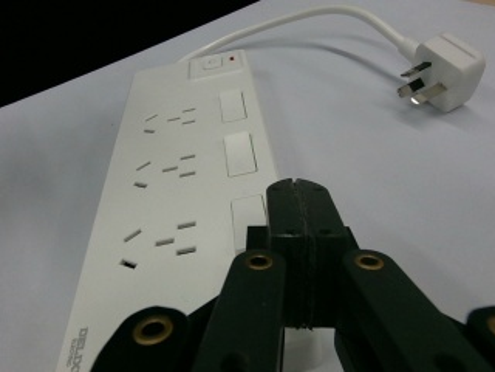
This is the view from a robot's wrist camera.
For a loop over y counting down from height-1 in top-left-origin pixel coordinates, which is reached first, the plug or the white power strip? the white power strip
Were the wrist camera rolled upside down about its lens axis, would the plug show up to the right or left of the white power strip? left
Scanning the image like a line of English text, which would you come to first, the plug or the white power strip? the white power strip
If you rotated this photo by 180 degrees, would the plug be the lower of the two, compared with the white power strip? yes
